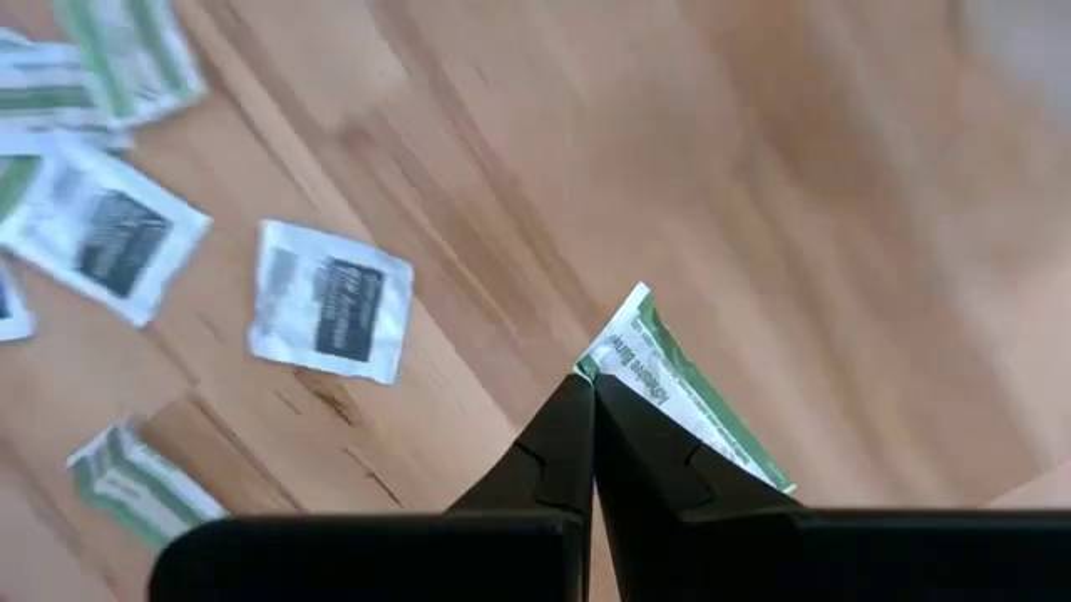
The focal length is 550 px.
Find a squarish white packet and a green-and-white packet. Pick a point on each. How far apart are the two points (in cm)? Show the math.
Squarish white packet: at (332, 283), depth ≈ 19.7 cm
Green-and-white packet: at (146, 82), depth ≈ 18.2 cm
Gap across the image ≈ 8.9 cm
Depth gap = 19.7 - 18.2 = 1.5 cm
Total distance = sqrt(gap across the image^2 + depth gap^2) = sqrt(8.9^2 + 1.5^2) = 9.0 cm
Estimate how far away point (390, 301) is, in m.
0.199
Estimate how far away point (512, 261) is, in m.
0.197
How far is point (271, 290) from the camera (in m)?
0.198
